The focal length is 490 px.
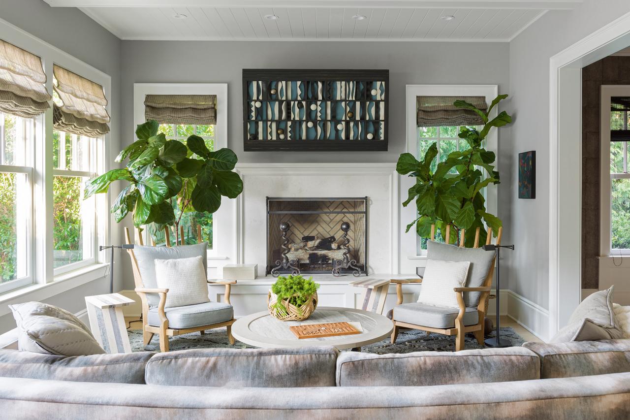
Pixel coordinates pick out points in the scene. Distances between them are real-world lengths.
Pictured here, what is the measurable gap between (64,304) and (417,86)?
3.98 meters

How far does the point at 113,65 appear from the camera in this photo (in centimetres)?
502

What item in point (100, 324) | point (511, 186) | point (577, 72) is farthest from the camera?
point (511, 186)

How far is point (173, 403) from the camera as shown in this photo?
1.39 metres

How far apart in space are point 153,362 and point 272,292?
6.01ft

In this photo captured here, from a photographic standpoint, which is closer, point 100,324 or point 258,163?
point 100,324

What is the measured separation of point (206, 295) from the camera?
14.0ft

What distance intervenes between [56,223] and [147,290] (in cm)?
97

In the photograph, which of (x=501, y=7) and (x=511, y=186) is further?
(x=511, y=186)

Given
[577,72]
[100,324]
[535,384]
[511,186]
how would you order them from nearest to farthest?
[535,384] → [100,324] → [577,72] → [511,186]

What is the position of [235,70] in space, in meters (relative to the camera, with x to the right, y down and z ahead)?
(-0.85, -1.49, 5.23)

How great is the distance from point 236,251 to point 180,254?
0.97m

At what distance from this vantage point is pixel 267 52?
17.1 feet

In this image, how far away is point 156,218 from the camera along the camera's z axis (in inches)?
170

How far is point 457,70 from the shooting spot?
5270 millimetres

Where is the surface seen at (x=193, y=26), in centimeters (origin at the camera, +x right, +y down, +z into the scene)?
(-119, -179, 481)

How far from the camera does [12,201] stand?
3.52 m

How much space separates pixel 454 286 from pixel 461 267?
19cm

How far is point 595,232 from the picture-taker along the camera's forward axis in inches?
218

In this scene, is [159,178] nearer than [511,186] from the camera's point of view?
Yes

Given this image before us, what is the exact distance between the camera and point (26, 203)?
3652mm

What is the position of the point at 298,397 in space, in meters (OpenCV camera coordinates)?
(-0.05, 0.54, 1.41)

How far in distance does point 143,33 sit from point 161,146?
1.60m
